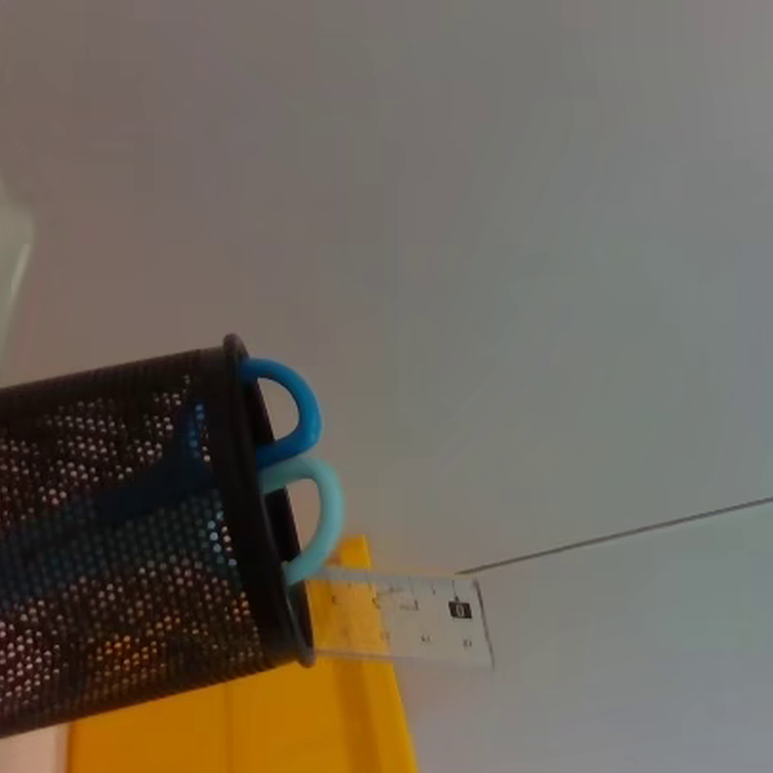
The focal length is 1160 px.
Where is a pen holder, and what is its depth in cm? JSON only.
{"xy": [84, 575], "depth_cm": 24.3}
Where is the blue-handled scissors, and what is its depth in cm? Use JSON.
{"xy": [296, 470], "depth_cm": 25.4}
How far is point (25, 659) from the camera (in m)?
0.248
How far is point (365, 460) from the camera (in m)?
0.461
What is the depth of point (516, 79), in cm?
38.1
